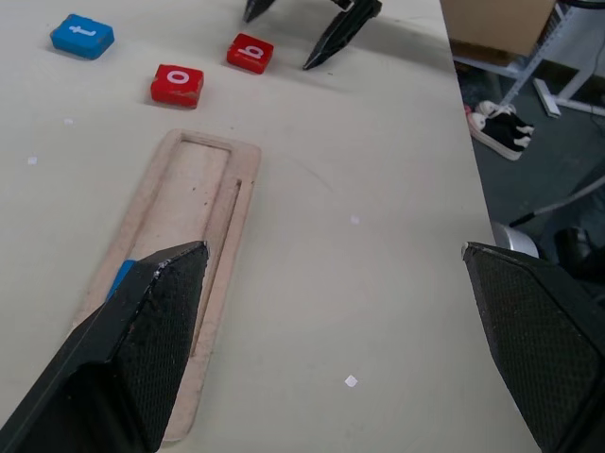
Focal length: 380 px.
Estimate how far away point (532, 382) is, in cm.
7.2
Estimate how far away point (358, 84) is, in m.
0.305
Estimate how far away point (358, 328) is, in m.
0.183
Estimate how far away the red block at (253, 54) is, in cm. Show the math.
Physical size: about 3.1 cm
Edges: (231, 46), (269, 60)
Size in the image = sqrt((269 - 231)^2 + (60 - 46)^2) = 40 px
Distance = focal length * physical size / size in the image = 380 * 3.1 / 40 = 29.4 cm
